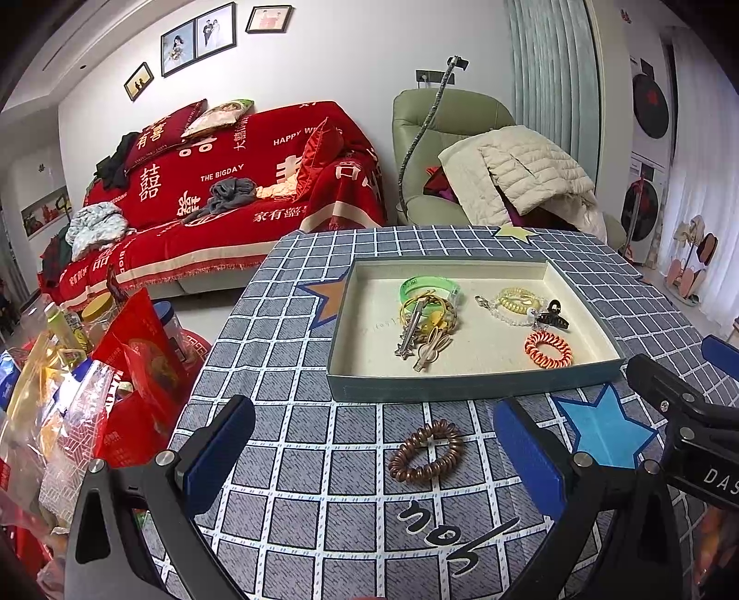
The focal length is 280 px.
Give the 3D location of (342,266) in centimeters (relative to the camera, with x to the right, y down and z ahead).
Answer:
(-4.8, -7.8, 44.2)

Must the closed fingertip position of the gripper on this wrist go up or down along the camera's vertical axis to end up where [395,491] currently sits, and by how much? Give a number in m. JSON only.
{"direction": "down", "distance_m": 0.088}

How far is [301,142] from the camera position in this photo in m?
1.375

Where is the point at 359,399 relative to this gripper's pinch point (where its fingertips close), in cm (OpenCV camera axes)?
(-1.1, 3.5, 10.3)

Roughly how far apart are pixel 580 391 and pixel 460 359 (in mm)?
132

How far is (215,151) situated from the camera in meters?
1.345

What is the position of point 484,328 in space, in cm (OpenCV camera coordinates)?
(12.3, 1.4, 29.8)

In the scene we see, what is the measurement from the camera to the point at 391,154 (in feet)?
5.264

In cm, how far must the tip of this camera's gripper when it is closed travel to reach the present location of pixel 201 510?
9.1

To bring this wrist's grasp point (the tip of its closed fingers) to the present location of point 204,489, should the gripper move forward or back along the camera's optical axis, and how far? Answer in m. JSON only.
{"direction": "back", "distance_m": 0.069}

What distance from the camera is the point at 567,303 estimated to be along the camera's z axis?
0.313 m

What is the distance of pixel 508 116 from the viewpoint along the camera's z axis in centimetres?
116.3

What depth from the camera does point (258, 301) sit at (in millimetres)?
369

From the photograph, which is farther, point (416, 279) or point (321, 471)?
point (416, 279)

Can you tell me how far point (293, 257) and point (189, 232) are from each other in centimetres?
98.0

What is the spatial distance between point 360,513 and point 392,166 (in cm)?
184.6

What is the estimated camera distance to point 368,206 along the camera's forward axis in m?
0.984

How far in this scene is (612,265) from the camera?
42.6cm

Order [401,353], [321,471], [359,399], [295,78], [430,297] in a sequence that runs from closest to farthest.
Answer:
[321,471]
[359,399]
[401,353]
[430,297]
[295,78]

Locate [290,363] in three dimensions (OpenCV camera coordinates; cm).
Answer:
(-8.4, 4.8, 28.0)

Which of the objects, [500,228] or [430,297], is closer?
[430,297]

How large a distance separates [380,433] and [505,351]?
0.503 ft

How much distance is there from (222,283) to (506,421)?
1.350 meters

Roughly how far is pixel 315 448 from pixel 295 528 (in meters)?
0.068

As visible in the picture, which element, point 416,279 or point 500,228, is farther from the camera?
point 500,228

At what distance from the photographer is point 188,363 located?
54.0cm

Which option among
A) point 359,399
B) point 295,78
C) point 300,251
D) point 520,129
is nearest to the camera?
point 359,399
